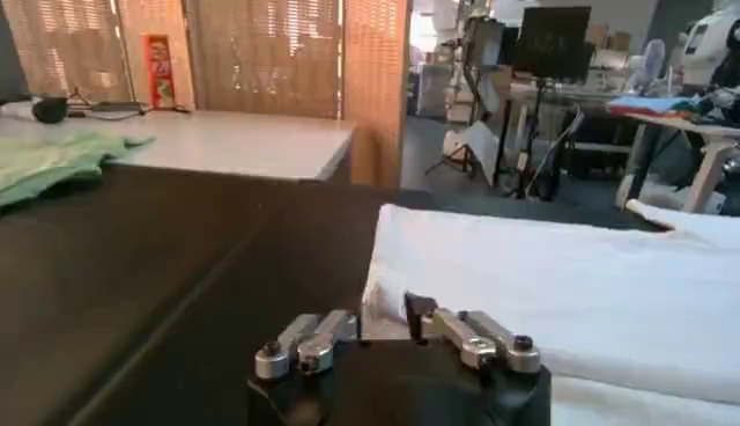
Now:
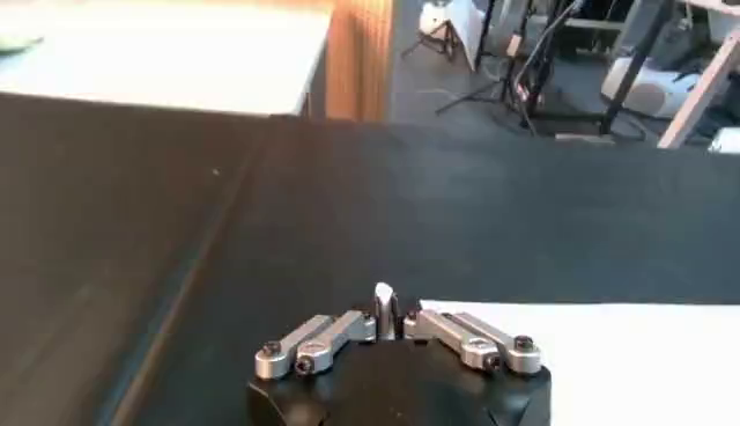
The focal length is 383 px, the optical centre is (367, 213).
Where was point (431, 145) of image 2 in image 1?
[410, 198]
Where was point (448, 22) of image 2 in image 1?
[466, 145]
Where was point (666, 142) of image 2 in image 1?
hidden
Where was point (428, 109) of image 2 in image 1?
hidden
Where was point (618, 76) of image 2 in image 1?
[625, 190]
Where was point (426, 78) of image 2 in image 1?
[447, 191]
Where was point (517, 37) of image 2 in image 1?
[524, 154]
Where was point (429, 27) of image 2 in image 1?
[451, 150]
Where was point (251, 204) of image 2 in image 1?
[281, 220]
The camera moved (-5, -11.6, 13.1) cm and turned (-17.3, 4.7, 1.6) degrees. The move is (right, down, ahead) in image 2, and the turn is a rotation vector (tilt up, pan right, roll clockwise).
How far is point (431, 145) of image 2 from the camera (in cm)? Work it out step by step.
Same point in image 1: (410, 198)
Lens distortion: small
Without the rotation = (410, 198) rotated by (17.3, -4.7, -1.6) degrees = (378, 77)
Parallax in y = 77 - 145 = -68 px
Pixels from centre = 77 - 213 = -136 px
Depth = (focal length × move down - pixels from centre × move ahead) / parallax = (383 × (-11.6) - (-136) × 13.1) / (-68) = (-4442.8 - (-1781.6)) / (-68) = -2661.2 / (-68) = 39.1 cm
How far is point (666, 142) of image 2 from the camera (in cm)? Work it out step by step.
Same point in image 1: hidden, so can't triangulate
Depth ≈ 156.6 cm
